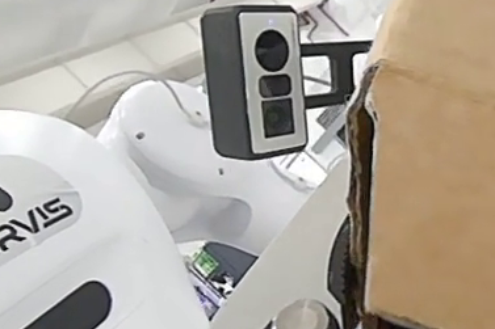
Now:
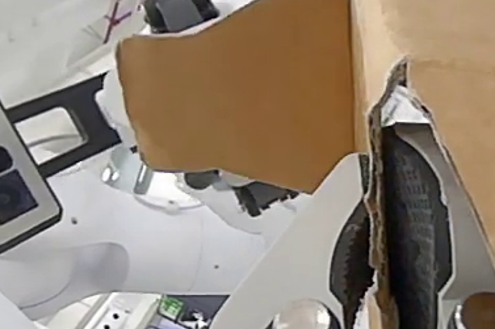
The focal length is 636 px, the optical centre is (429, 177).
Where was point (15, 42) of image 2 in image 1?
out of view
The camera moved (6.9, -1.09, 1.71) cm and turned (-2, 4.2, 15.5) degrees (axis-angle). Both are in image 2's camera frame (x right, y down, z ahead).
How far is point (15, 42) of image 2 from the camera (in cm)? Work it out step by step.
Same point in image 1: out of view, so can't triangulate
Estimated depth: about 570.7 cm
